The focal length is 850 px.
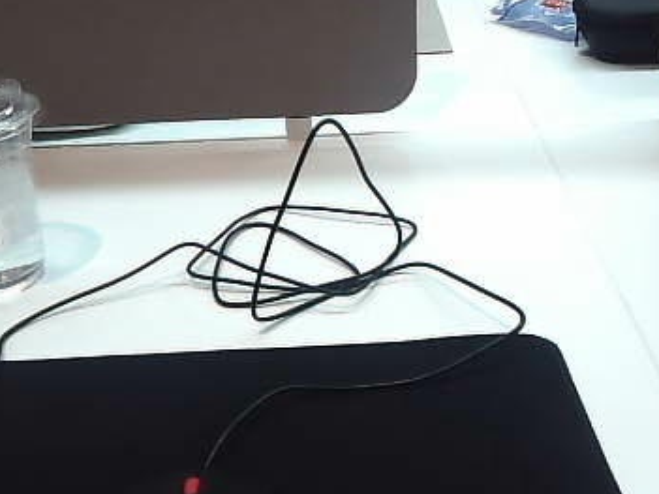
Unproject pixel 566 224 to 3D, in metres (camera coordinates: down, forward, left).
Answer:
(-0.014, 0.547, -0.152)

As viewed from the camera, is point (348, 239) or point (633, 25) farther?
point (633, 25)

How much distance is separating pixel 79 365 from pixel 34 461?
0.242 ft

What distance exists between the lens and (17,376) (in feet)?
1.382

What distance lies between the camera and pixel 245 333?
453 millimetres

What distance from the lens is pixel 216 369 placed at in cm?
41.8

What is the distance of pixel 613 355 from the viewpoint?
0.413 m

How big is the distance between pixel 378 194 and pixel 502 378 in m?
0.240

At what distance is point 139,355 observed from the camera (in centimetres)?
43.3

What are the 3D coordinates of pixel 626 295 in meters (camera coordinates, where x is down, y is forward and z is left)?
(0.026, 0.462, -0.160)

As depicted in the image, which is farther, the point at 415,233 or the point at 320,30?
the point at 320,30

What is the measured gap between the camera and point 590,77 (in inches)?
33.00

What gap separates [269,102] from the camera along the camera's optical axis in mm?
710

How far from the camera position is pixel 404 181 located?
2.071 ft

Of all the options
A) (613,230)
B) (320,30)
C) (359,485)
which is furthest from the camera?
(320,30)

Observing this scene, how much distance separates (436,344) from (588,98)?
17.37 inches

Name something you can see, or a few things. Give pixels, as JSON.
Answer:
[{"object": "cable", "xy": [303, 250]}]

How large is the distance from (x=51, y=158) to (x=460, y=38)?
1.729 feet
